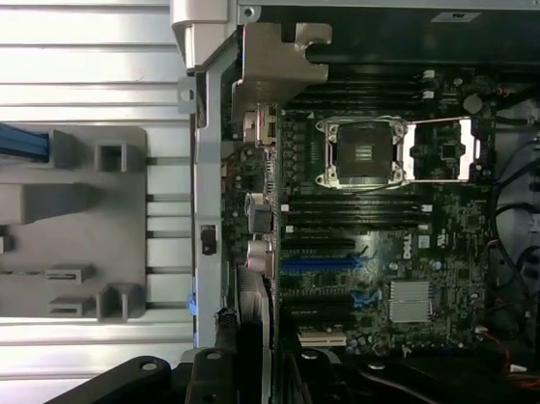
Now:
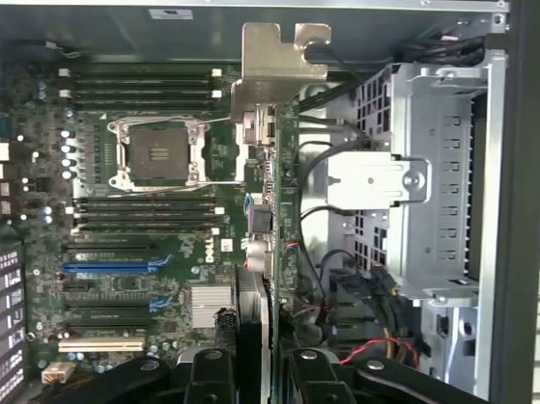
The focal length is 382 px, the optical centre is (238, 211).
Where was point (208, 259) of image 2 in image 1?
[405, 256]
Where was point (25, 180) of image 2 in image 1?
[238, 178]
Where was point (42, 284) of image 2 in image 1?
hidden
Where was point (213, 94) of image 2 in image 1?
[425, 94]
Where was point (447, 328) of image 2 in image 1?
out of view
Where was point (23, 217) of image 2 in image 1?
[235, 214]
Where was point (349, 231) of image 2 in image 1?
[533, 229]
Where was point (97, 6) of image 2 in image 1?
[420, 9]
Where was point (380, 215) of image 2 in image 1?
out of view
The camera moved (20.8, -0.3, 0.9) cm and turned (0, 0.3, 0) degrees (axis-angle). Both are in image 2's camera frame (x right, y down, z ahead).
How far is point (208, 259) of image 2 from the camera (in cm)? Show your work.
Match in image 1: (405, 256)
Lens distortion: small
Corrected for the turn = (405, 256) rotated by (0, -0.3, 0) degrees = (403, 256)
Disparity in x = 403 - 208 = 195 px
Pixels from centre = 403 - 238 = 165 px
Depth = (focal length * move right - pixels from centre * move ahead) / disparity = (382 * 20.8 - 165 * 0.9) / 195 = (7945.6 - 148.5) / 195 = 7797.1 / 195 = 40.0 cm
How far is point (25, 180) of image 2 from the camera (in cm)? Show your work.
Match in image 1: (238, 178)
Lens distortion: small
Corrected for the turn = (238, 178) rotated by (0, -0.3, 0) degrees = (236, 178)
Disparity in x = 236 - 25 = 211 px
Pixels from centre = 236 - 238 = -2 px
Depth = (focal length * move right - pixels from centre * move ahead) / disparity = (382 * 20.8 - (-2) * 0.9) / 211 = (7945.6 - (-1.8)) / 211 = 7947.4 / 211 = 37.7 cm
